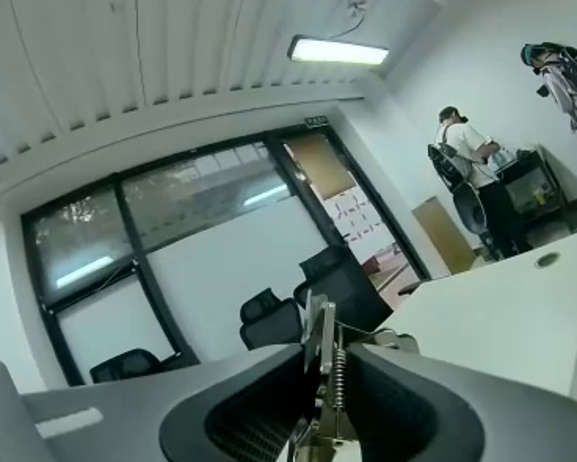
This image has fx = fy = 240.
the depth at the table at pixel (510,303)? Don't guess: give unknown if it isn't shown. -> 36 cm.
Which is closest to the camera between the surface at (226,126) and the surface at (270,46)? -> The surface at (270,46).
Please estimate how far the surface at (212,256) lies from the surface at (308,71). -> 216 cm.
